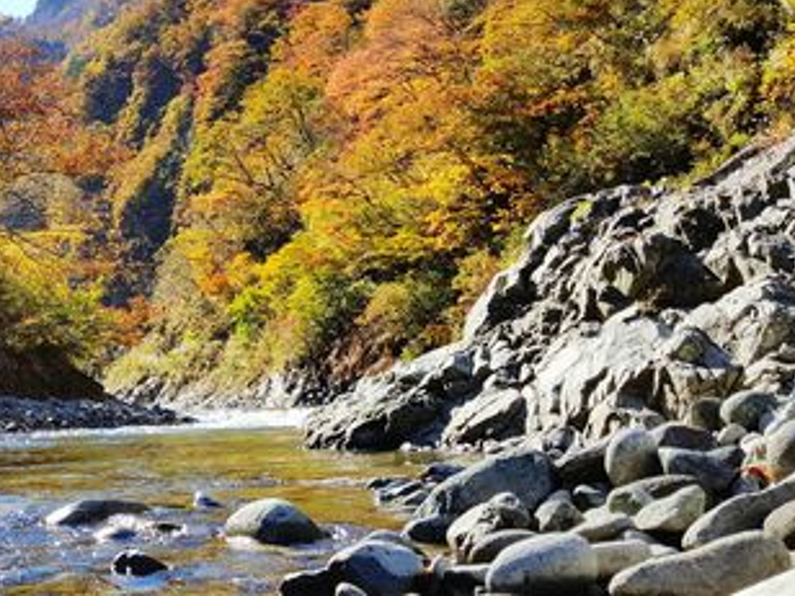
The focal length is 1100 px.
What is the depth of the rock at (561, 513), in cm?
652.0
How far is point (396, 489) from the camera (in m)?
8.875
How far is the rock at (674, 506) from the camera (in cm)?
604.7
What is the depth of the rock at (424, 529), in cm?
696.9
